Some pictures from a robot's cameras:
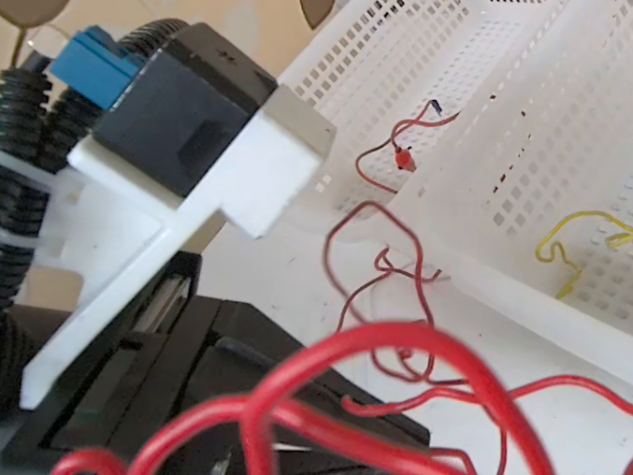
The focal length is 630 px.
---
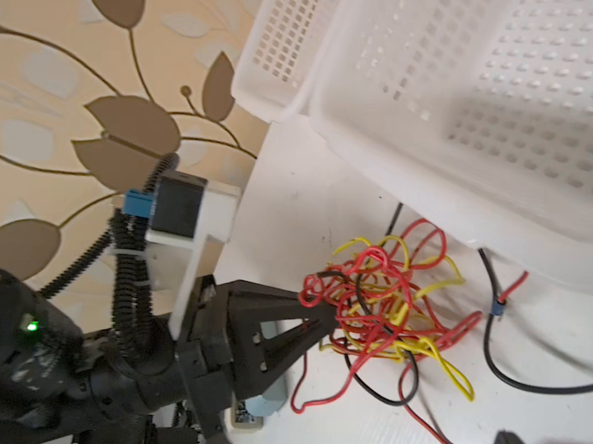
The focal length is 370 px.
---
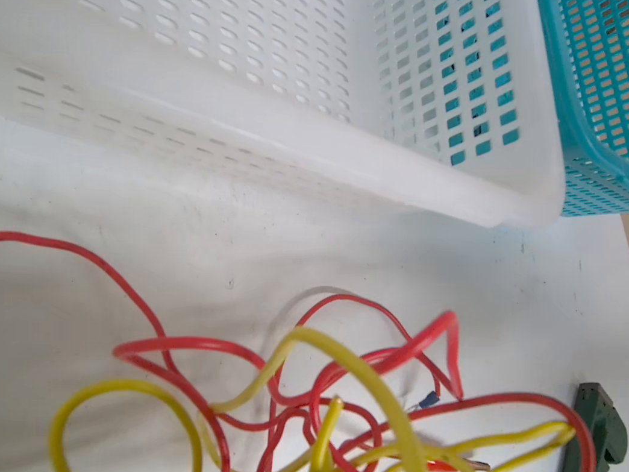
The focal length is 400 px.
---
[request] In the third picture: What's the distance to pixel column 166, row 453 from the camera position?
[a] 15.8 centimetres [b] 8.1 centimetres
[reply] [a] 15.8 centimetres
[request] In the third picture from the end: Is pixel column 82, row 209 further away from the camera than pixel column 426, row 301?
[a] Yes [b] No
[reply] [b] No
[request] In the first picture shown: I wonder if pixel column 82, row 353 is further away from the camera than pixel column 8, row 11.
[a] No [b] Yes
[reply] [a] No
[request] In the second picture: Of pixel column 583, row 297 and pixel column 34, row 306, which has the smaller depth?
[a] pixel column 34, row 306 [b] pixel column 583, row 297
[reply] [b] pixel column 583, row 297
